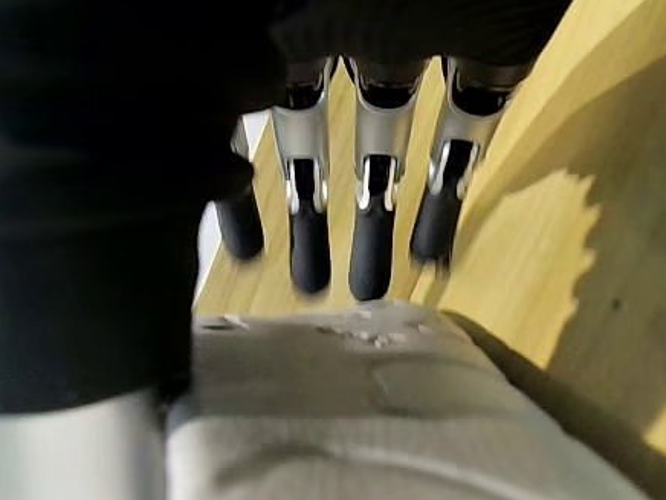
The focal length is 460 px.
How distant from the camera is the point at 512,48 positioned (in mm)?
67

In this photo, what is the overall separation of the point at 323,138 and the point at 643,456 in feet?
0.33

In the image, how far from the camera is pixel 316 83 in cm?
9.8

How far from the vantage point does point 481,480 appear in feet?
0.19

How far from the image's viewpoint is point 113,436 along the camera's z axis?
0.173 ft

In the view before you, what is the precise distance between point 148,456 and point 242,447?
0.01m

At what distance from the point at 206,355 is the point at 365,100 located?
0.07 m

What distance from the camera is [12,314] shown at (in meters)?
0.05

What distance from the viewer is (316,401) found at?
0.07 meters

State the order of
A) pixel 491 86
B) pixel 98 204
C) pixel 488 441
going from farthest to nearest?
pixel 491 86
pixel 488 441
pixel 98 204

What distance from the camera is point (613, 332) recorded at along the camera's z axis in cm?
8.3

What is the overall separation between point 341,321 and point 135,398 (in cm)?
5.5

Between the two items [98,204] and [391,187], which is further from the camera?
[391,187]

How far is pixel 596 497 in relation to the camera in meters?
0.06

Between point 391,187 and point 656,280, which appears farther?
point 391,187

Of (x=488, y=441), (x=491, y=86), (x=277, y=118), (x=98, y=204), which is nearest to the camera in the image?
(x=98, y=204)

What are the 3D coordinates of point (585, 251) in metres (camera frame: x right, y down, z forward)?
(0.054, 0.000, 0.096)

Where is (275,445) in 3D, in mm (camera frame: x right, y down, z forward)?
(-8, 26, 61)

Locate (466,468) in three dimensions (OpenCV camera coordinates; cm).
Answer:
(1.8, 3.0, 6.1)

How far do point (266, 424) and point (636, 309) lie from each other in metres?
0.07

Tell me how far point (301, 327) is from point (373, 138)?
0.05 m

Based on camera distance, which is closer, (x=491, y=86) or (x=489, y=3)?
(x=489, y=3)

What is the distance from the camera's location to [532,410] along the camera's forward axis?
0.256 feet
